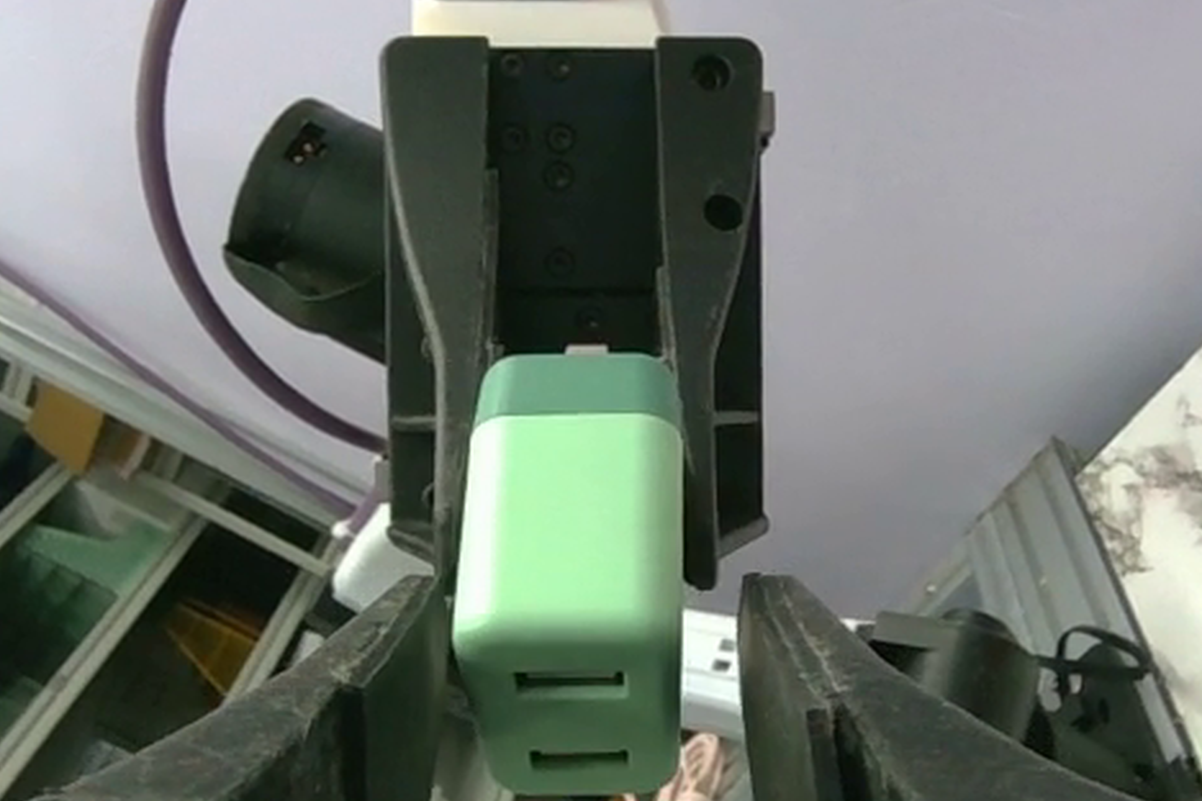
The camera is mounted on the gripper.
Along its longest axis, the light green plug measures 5.5 cm.
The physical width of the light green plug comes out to 2.5 cm.
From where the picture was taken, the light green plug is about 12.0 cm away.
